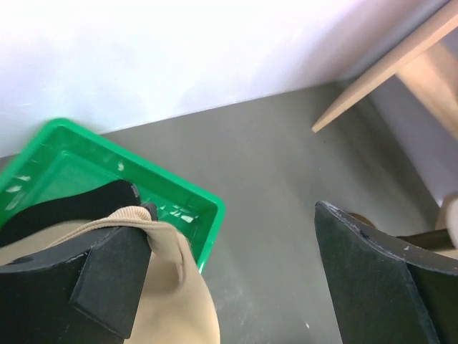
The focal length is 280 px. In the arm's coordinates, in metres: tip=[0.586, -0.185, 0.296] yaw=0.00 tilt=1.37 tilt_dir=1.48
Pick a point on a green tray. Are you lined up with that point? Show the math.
Green tray: at (67, 160)
Going straight down, the gripper lands at: (155, 273)
Error right in the picture ≈ -0.138 m
Error up in the picture ≈ 0.134 m
Picture right, in the arm's axes = (cos(yaw), sin(yaw)) = (cos(0.00), sin(0.00)) = (1.000, 0.000)
Picture up, in the arm's axes = (-sin(yaw), cos(yaw)) = (0.000, 1.000)
Move = error right × picture right + error up × picture up = -0.138 × (1.000, 0.000) + 0.134 × (0.000, 1.000) = (-0.138, 0.134) m
New position = tip + move = (0.586, -0.185) + (-0.138, 0.134) = (0.448, -0.051) m
Length of the move = √((-0.138)² + 0.134²) = 0.192 m
Lined up (within 0.02 m)? 0.192 ≥ 0.02, so no
